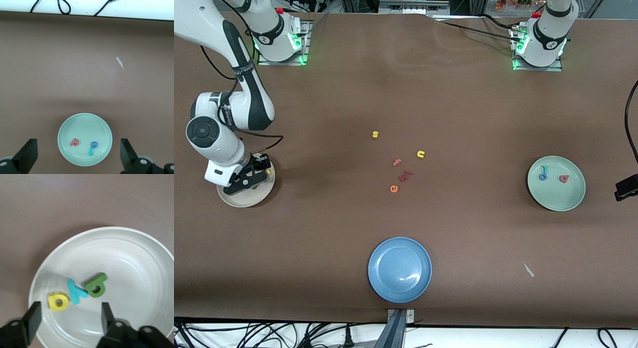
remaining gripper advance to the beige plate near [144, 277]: 4.6 centimetres
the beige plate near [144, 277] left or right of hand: right
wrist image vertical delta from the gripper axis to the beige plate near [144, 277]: up: 2.2 centimetres
